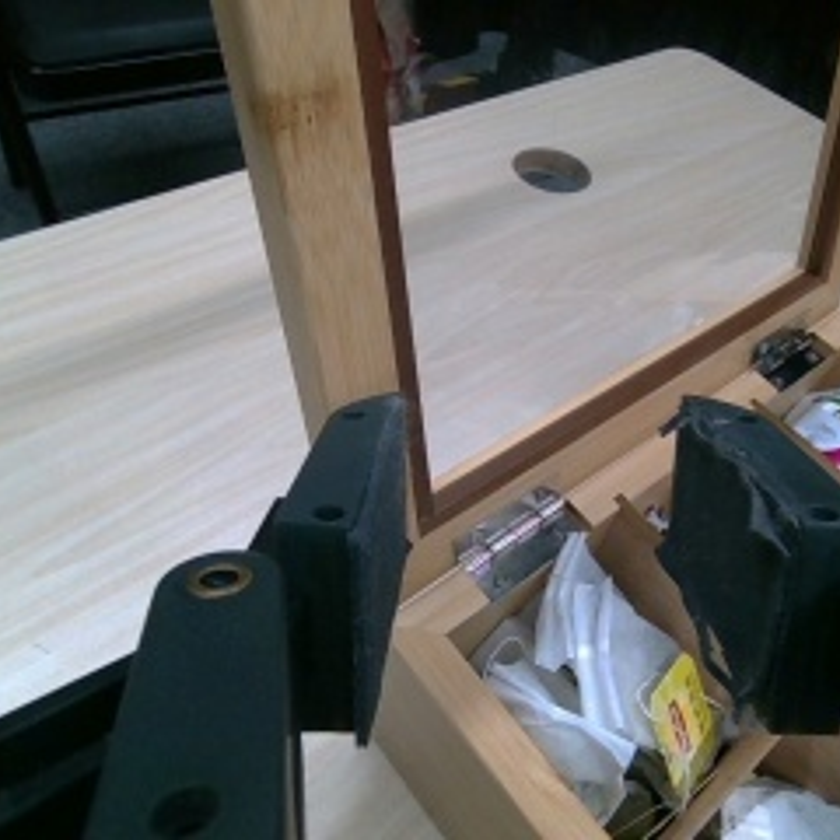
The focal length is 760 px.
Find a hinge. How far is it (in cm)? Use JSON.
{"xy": [512, 544], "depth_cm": 20.6}
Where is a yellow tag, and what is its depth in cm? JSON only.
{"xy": [684, 719], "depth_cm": 19.8}
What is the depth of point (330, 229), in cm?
13.1
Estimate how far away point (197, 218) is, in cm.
38.9
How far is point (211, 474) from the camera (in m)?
0.292
